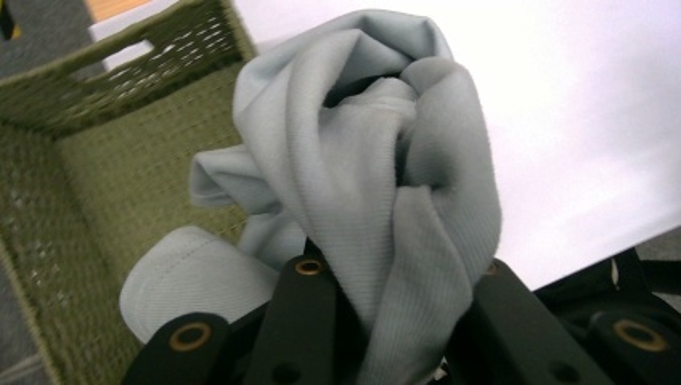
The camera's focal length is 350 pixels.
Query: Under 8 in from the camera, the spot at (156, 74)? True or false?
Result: false
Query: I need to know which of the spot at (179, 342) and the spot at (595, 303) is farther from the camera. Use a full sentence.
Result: Between the spot at (595, 303) and the spot at (179, 342), the one that lies farther from the camera is the spot at (595, 303).
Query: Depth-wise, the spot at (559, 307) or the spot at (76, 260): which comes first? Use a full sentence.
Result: Of the spot at (559, 307) and the spot at (76, 260), the lower depth value goes to the spot at (76, 260).
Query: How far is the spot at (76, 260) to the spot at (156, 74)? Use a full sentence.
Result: distance from the spot at (76, 260) to the spot at (156, 74) is roughly 8.2 in
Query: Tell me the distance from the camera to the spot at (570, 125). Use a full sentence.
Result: In camera coordinates, the spot at (570, 125) has a depth of 16.5 in.
